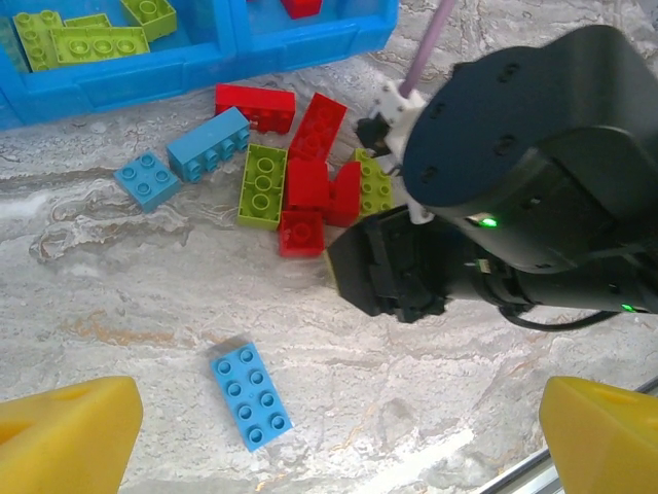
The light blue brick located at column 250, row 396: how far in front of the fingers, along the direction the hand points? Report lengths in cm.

The light blue brick located at column 250, row 396 is 13 centimeters ahead.

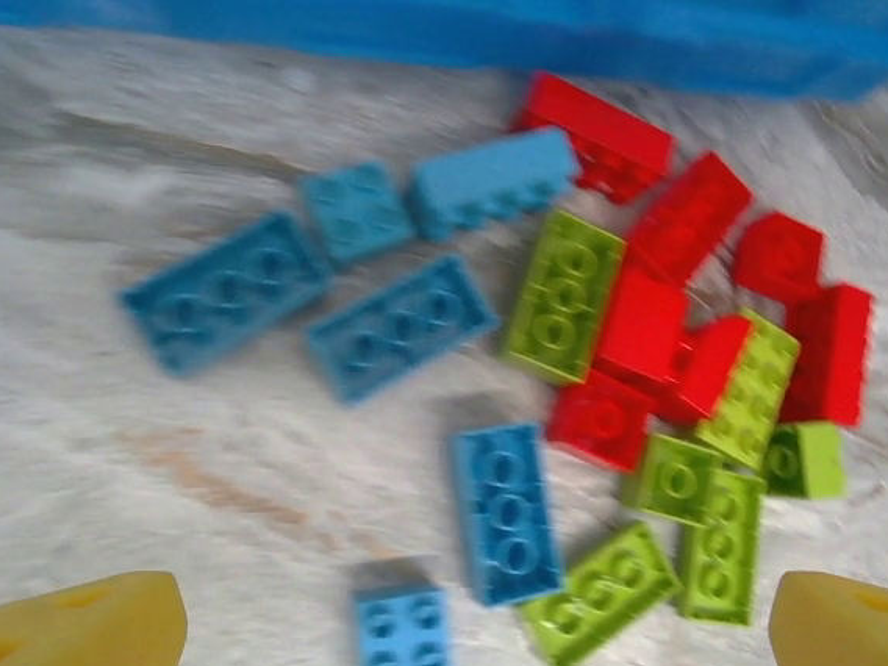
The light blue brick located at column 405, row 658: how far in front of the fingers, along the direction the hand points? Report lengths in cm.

The light blue brick located at column 405, row 658 is 8 centimeters ahead.

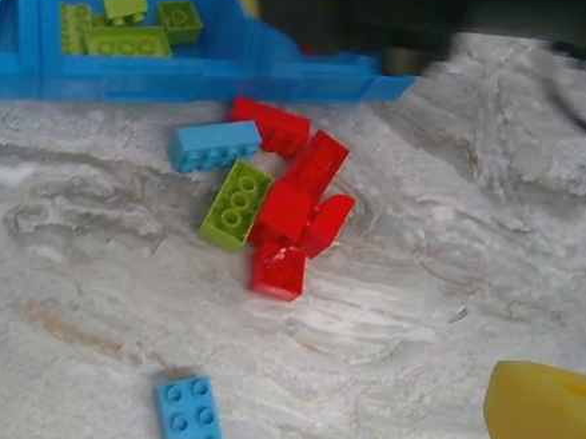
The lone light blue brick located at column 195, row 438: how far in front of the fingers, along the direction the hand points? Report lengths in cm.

The lone light blue brick located at column 195, row 438 is 14 centimeters ahead.

